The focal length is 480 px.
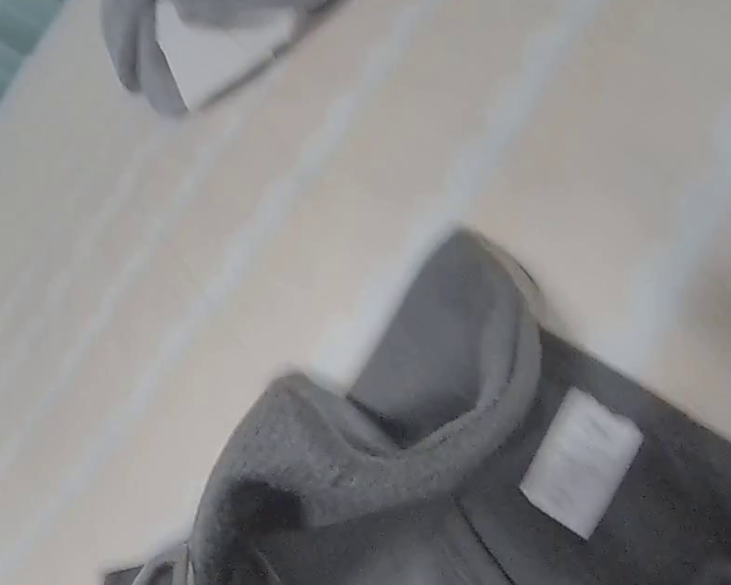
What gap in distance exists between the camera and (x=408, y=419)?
0.150 m

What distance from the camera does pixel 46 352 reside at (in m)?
0.296

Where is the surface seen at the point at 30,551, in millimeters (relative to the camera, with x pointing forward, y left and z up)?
(224, 195, -166)

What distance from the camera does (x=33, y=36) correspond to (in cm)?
107.2

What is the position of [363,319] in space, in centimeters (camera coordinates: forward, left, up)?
(18.3, 0.1, -1.0)

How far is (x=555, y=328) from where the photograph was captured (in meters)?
0.152

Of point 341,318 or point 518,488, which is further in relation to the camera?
point 341,318

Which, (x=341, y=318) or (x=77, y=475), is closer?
(x=341, y=318)

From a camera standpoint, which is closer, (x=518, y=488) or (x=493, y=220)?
(x=518, y=488)

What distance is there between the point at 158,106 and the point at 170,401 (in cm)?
22.1

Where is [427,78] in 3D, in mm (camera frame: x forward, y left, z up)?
(211, -31, 93)

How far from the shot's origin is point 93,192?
1.142 feet

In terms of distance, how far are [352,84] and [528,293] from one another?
138 millimetres

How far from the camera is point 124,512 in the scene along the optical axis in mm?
201

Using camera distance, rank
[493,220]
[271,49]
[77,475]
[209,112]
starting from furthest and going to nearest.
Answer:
[209,112], [271,49], [77,475], [493,220]

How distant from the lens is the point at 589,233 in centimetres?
15.7

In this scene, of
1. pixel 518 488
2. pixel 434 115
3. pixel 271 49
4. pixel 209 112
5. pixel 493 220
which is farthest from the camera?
pixel 209 112

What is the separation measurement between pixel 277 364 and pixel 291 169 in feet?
0.322

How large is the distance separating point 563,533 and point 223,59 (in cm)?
28.4

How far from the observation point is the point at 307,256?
0.681 ft

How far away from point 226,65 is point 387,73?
4.22 inches

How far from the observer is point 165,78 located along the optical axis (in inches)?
11.62

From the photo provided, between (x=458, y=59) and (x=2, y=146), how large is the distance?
82.6 centimetres
